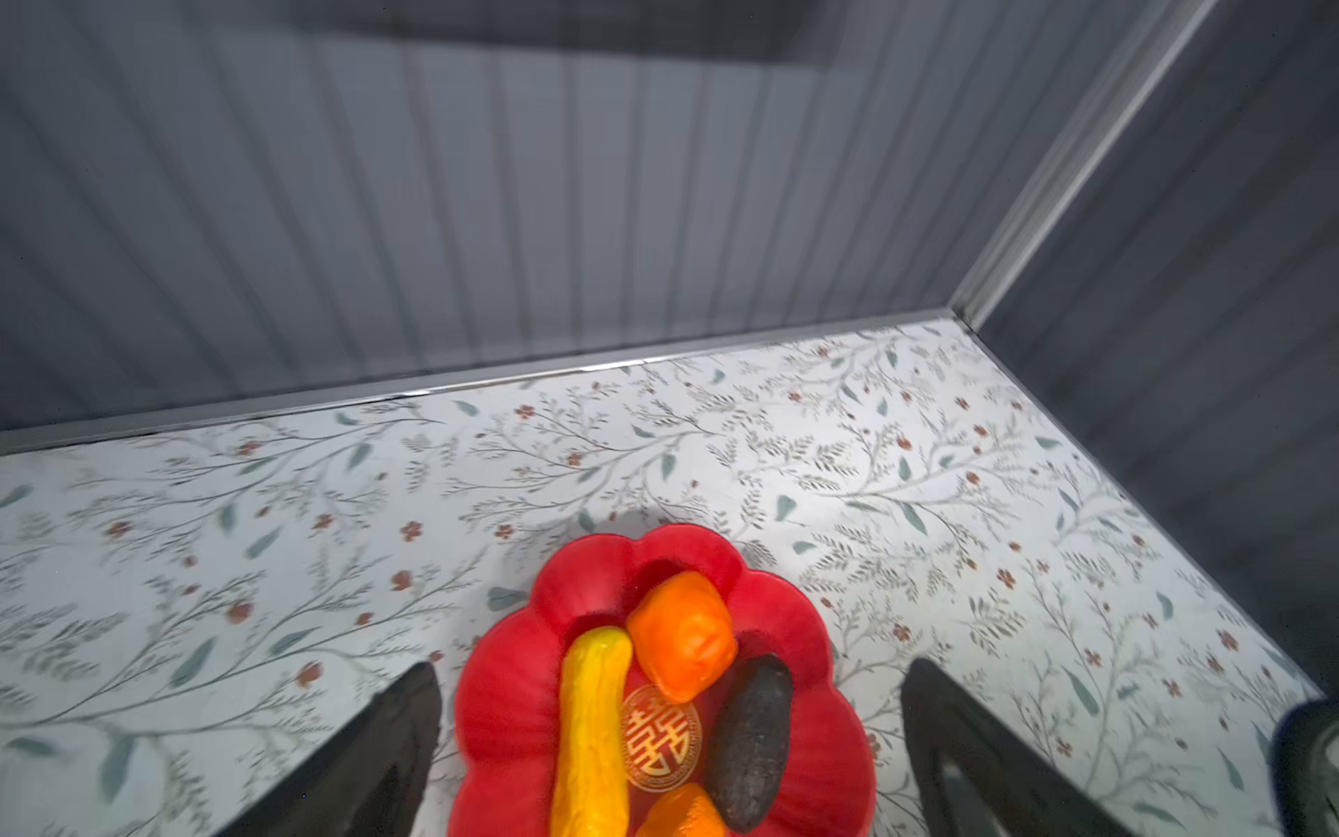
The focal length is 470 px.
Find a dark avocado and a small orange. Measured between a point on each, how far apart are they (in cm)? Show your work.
Dark avocado: pixel (750, 736), depth ≈ 28.8 cm
Small orange: pixel (681, 629), depth ≈ 30.3 cm
Difference in the image plane ≈ 7.0 cm
Depth difference = 30.3 − 28.8 = 1.5 cm
Distance = √(difference in the image plane² + depth difference²) = √(7.0² + 1.5²) = 7.2 cm
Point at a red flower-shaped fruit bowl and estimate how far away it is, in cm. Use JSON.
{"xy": [593, 582], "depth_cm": 35.1}
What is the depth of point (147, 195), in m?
0.337
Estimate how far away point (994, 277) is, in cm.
67.9
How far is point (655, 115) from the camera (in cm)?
40.4
